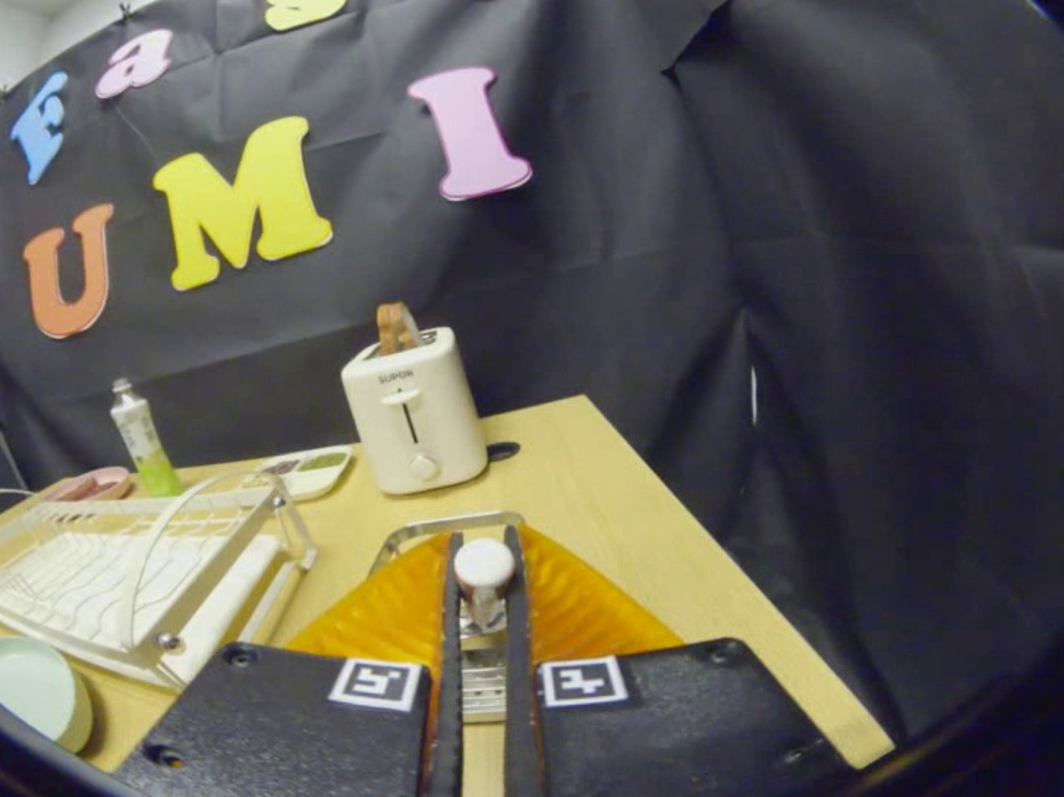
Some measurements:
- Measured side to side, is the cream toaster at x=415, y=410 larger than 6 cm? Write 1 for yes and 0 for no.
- 1
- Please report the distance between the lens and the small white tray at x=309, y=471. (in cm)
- 56.2 cm
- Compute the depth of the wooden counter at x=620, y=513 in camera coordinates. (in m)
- 0.332 m
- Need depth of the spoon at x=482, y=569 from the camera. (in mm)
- 107 mm
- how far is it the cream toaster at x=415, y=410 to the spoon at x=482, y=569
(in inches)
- 13.6 in
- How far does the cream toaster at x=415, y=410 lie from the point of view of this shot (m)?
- 0.447 m
